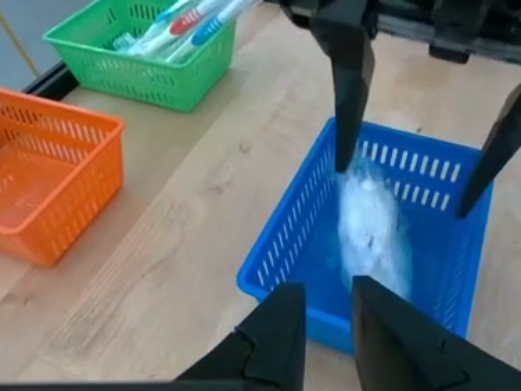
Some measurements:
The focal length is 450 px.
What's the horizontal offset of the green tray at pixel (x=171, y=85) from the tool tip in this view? left 10.8 cm
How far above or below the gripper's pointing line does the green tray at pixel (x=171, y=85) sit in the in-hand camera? up 2.7 cm
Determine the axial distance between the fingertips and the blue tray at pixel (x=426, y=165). 19.8 cm
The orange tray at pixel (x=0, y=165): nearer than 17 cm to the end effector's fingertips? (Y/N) N
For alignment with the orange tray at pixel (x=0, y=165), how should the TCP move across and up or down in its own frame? left 24.4 cm, down 3.3 cm
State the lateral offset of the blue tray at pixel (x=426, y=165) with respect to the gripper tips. right 8.5 cm
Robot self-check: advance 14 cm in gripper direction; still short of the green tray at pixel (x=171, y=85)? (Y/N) Y
